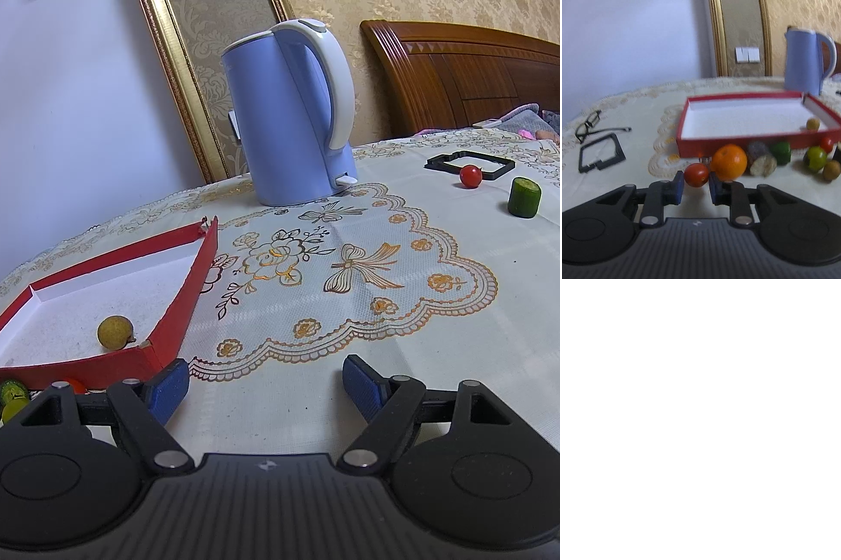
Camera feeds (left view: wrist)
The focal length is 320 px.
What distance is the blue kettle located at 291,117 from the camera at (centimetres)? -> 35.1
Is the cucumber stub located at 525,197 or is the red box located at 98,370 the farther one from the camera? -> cucumber stub
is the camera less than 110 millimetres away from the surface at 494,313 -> Nope
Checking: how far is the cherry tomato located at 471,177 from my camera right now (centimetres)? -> 30.8
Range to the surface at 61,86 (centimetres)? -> 72.9
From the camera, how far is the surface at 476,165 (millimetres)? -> 376
